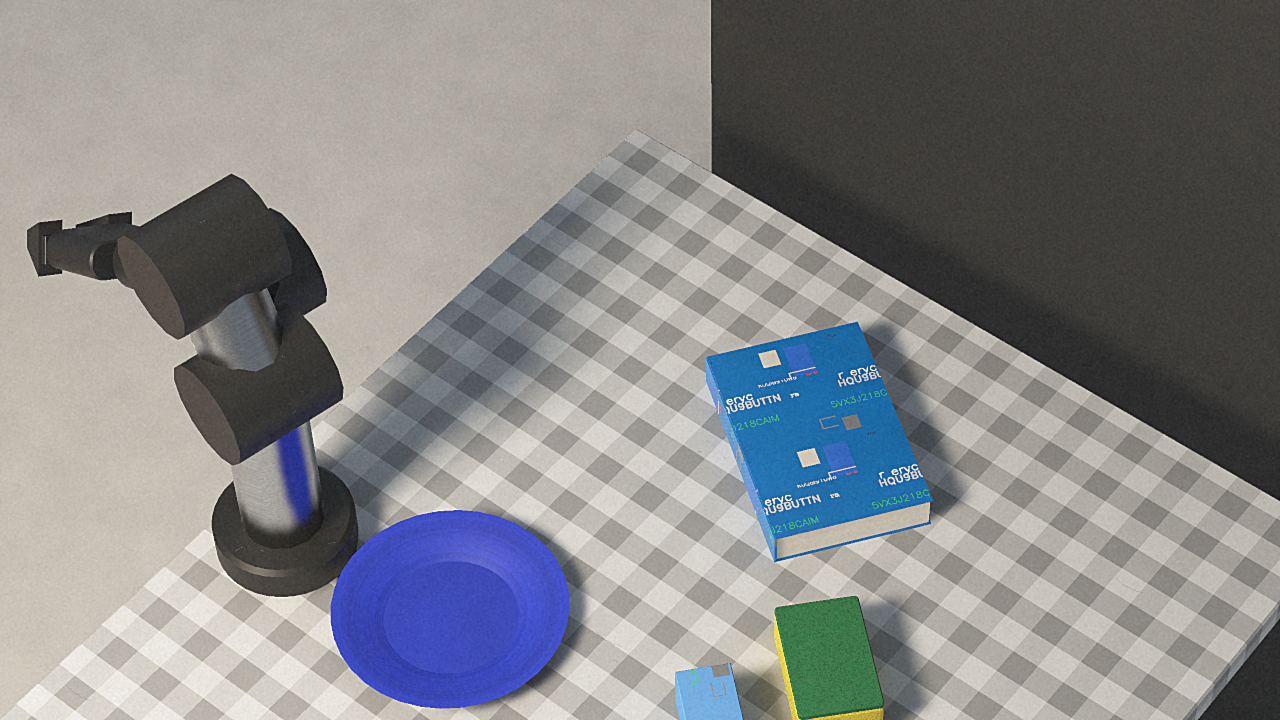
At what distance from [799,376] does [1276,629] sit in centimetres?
57.1

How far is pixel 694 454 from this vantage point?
99.91 inches

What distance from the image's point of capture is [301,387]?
2.309 meters

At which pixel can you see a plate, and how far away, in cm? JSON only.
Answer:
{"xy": [449, 609], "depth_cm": 244.4}

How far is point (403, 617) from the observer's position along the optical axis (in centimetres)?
244.1

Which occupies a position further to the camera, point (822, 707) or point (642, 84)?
point (642, 84)

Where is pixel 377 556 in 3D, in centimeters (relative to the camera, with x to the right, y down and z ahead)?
(-20.4, 15.2, 246.5)

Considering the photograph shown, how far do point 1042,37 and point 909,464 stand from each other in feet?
1.166

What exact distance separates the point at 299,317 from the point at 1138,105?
68.4 centimetres

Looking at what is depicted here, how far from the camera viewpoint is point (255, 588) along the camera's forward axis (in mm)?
2452

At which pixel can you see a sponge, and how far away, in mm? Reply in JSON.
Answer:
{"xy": [827, 661], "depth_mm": 2367}

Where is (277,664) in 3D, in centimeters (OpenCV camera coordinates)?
(-27.6, 23.2, 242.1)

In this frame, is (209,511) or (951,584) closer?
(951,584)

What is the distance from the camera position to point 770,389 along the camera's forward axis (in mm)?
2538

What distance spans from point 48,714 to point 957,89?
0.894 m

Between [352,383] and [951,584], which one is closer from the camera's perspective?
[951,584]

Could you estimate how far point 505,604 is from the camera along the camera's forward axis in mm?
2446

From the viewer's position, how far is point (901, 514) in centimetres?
247.2

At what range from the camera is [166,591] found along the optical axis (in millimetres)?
2465
